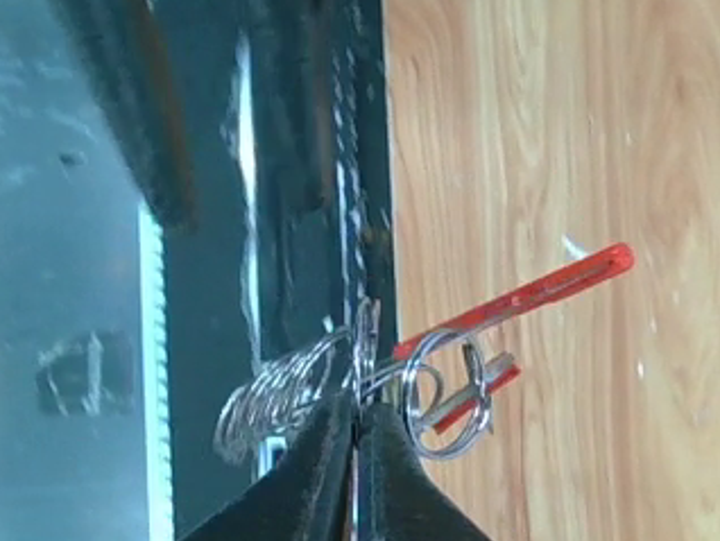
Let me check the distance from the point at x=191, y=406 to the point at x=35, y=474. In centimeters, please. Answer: Roughly 10.0 cm.
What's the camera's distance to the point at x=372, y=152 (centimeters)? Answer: Roughly 52.2 cm.
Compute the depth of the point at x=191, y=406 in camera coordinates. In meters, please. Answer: Roughly 0.511 m.
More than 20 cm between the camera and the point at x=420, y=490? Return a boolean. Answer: False
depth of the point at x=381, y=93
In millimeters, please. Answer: Roughly 526 mm.
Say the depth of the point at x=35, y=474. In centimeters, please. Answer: Roughly 51.3 cm.
